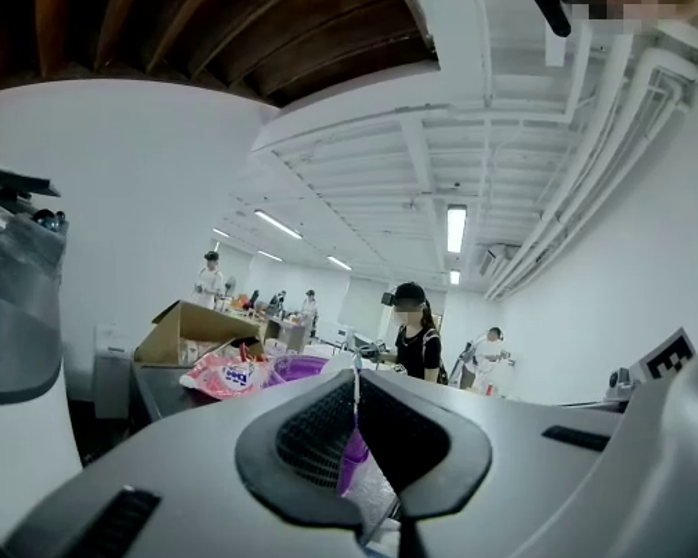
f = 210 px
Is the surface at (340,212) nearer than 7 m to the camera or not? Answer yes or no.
yes
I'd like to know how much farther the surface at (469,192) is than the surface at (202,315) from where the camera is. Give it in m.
1.11 m
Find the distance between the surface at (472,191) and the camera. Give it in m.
1.95 m
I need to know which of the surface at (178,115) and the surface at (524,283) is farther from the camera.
the surface at (524,283)
